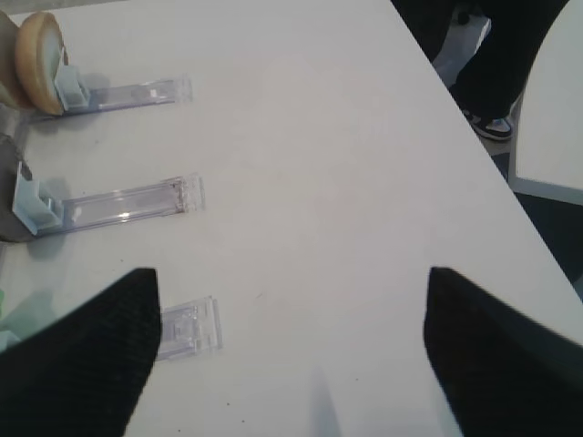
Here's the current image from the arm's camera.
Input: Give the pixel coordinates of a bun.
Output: (x=39, y=50)
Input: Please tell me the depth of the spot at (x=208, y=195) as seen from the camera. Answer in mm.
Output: Along the camera's viewing axis, the spot at (x=208, y=195) is 365 millimeters out.
